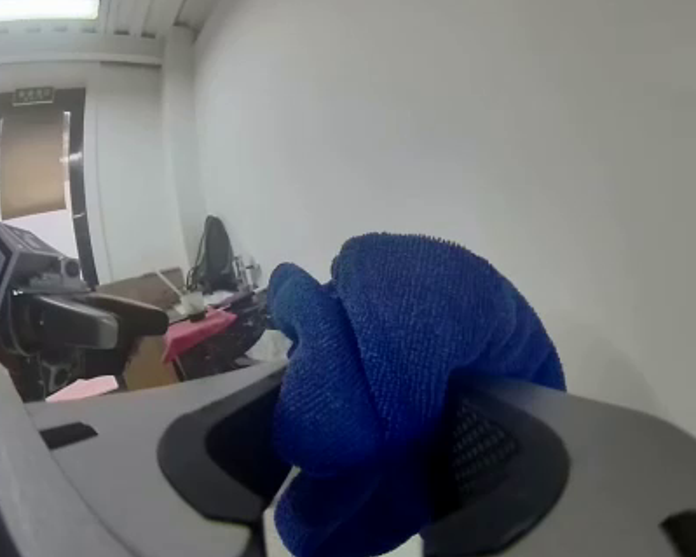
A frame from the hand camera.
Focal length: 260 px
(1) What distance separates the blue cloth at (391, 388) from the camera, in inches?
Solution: 3.1
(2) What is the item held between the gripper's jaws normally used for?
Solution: It is normally used for wiping or drying things.
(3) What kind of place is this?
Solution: An indoor room with plain pale walls
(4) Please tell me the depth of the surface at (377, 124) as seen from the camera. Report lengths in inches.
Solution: 23.5
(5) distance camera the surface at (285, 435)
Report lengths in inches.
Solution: 3.2
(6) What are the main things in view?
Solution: Blue cloth, black gripper jaws, robot arm, cluttered desk, door
